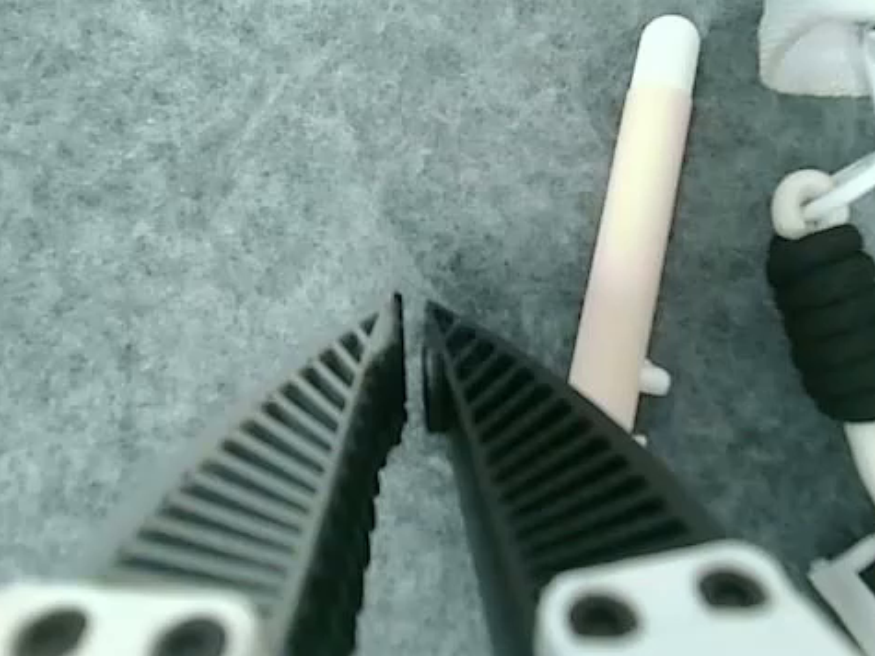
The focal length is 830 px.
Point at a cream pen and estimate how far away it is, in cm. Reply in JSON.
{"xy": [634, 233], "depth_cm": 16.0}
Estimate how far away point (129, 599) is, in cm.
7.2
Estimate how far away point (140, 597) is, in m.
0.07
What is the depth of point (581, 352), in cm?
16.0
